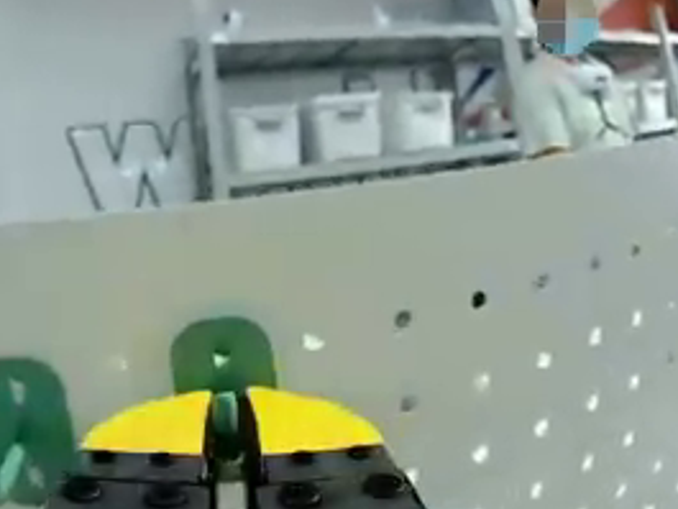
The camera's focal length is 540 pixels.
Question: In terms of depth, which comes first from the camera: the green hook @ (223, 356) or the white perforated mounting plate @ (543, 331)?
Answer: The green hook

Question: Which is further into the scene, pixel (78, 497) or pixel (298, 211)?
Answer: Pixel (298, 211)

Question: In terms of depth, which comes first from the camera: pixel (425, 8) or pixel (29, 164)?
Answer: Pixel (29, 164)

